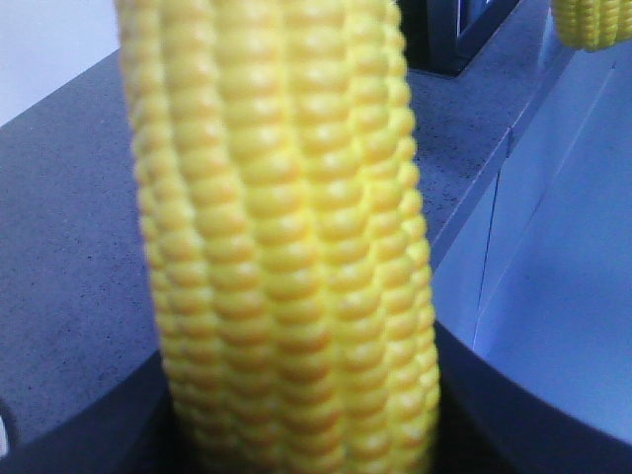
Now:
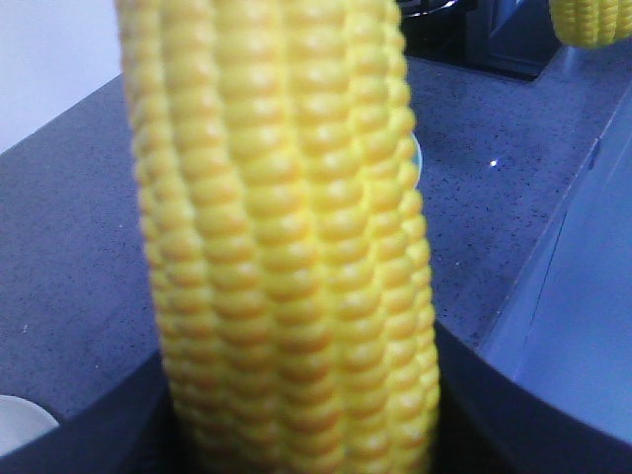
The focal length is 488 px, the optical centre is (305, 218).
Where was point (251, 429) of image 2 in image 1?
moved
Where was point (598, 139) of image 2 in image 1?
[511, 128]
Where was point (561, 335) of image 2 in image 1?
[524, 323]
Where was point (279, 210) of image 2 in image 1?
moved
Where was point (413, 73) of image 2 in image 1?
hidden
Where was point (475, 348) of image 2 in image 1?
hidden
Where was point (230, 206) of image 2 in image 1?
moved
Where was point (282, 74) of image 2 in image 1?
moved
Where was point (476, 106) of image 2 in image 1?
hidden
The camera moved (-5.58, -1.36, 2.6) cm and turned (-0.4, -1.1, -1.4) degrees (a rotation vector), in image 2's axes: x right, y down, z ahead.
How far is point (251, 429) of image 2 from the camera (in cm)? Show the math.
In image 1: it moved, so can't triangulate
Depth ≈ 7.8 cm
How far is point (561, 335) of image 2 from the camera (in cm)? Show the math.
In image 1: (524, 323)
Lens distortion: small
Corrected for the turn = (524, 323) rotated by (0.4, 1.1, 1.4) degrees = (532, 326)
Shift in x = 532 − 561 = -29 px
Pixels from centre = 532 − 305 = 227 px
Depth = (focal length × move right − pixels from centre × move ahead) ÷ shift = (488 × (-5.58) − 227 × 2.6) ÷ (-29) = (-2723.04 − 590.2) ÷ (-29) = -3313.24 ÷ (-29) = 114.2 cm
